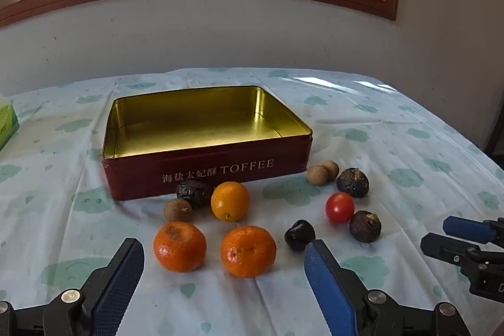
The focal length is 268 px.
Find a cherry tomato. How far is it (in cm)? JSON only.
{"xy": [340, 207], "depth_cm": 23.5}
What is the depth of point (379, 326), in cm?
5.7
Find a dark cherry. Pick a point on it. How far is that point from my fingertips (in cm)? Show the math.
Where the fingertips would meet: at (223, 240), depth ≈ 13.1 cm
Dark cherry: at (299, 234), depth ≈ 21.3 cm
Forward = object depth − fingertip depth = 21.3 − 13.1 = 8.2 cm
Right of the fingertips ≈ 6.4 cm
Down from the fingertips ≈ 1.8 cm
Straight-line distance = √(forward² + right² + down²) = √(8.2² + 6.4² + 1.8²) = 10.6 cm
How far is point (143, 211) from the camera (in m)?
0.25
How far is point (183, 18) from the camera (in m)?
0.67
